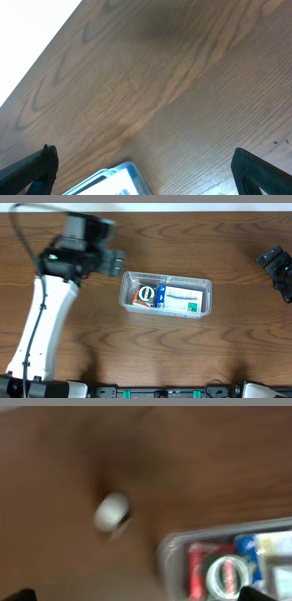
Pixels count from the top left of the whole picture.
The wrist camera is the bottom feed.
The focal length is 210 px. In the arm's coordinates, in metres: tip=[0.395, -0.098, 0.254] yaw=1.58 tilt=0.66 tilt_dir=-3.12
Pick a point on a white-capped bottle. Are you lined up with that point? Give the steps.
White-capped bottle: pixel (111, 512)
Where the gripper would land, going straight down: (133, 576)
Error right in the picture ≈ -0.026 m
Error up in the picture ≈ 0.079 m
Picture right, in the arm's axes = (cos(yaw), sin(yaw)) = (cos(1.58), sin(1.58)) = (-0.009, 1.000)
Picture up, in the arm's axes = (-sin(yaw), cos(yaw)) = (-1.000, -0.009)
Move = error right · picture right + error up · picture up = -0.026 · (-0.009, 1.000) + 0.079 · (-1.000, -0.009) = (-0.079, -0.027) m
Target = tip + move = (0.395, -0.098) + (-0.079, -0.027) = (0.316, -0.125) m
Distance to move = √((-0.079)² + (-0.027)²) = 0.083 m
Lined up (within 0.02 m)? 0.083 ≥ 0.02, so no
